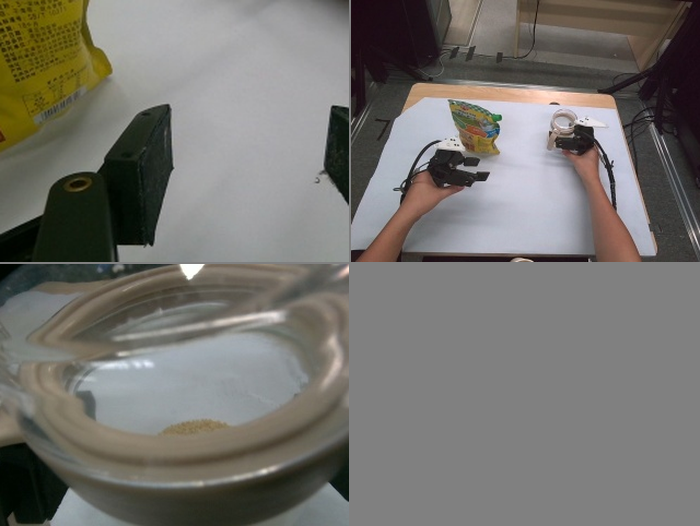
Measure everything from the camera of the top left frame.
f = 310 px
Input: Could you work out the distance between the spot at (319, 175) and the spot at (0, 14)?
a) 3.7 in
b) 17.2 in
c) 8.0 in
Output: c)
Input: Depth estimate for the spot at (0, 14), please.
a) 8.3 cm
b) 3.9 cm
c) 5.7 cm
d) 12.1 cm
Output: d)
